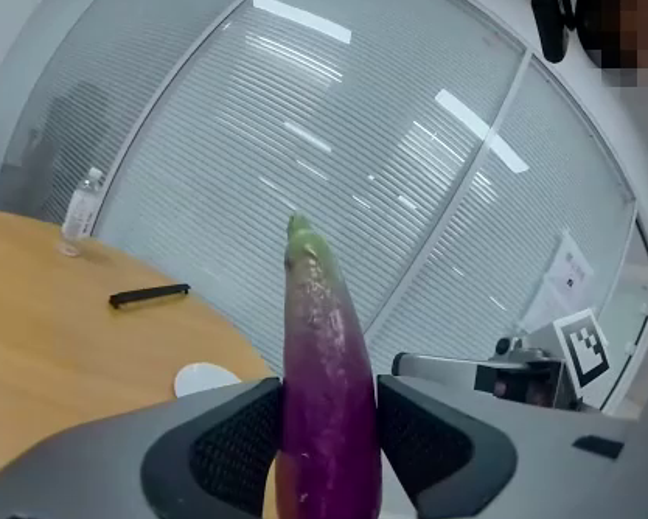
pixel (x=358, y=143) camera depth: 706mm
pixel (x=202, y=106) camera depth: 682mm
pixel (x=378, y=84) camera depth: 686mm
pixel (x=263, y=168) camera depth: 708mm
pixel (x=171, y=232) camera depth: 720mm
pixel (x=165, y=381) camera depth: 357mm
